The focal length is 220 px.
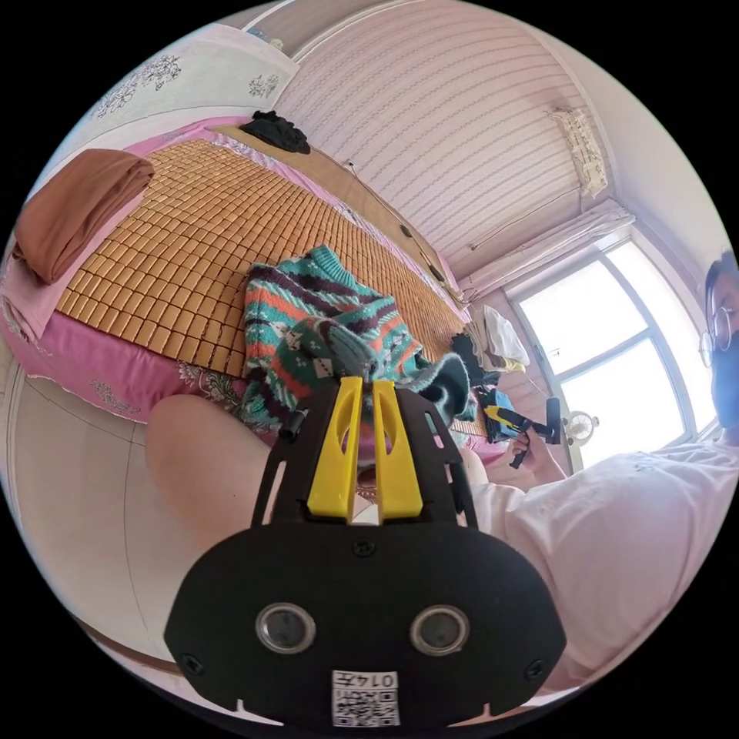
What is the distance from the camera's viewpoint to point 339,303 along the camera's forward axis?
47.9cm

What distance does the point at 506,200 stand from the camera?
1.665 m

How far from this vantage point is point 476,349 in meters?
1.014

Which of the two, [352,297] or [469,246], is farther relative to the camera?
[469,246]

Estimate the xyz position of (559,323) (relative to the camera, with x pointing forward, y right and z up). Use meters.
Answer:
(1.945, 2.157, 0.628)

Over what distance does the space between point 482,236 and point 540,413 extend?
2131mm

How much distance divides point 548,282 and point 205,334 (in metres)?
3.182

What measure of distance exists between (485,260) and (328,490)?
3147mm

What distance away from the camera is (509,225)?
1911 millimetres

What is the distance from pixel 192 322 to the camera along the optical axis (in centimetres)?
26.8

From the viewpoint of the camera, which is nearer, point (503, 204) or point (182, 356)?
point (182, 356)

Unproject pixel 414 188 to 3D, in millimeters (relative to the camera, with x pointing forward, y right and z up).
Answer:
(1691, 405, 1917)

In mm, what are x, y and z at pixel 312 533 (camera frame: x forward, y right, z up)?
(48, -17, -42)

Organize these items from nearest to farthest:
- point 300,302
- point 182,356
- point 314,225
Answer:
point 182,356, point 300,302, point 314,225

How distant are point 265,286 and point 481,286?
2.639 m

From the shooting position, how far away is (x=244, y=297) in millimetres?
356

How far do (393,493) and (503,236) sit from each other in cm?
309.5

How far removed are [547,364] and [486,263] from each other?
1.496 meters

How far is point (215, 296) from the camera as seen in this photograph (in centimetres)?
31.0

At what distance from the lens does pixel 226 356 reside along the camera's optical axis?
29.7cm

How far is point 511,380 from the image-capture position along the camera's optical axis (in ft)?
6.953

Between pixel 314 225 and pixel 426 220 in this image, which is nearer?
pixel 314 225

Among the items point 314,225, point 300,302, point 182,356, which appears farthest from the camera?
point 314,225
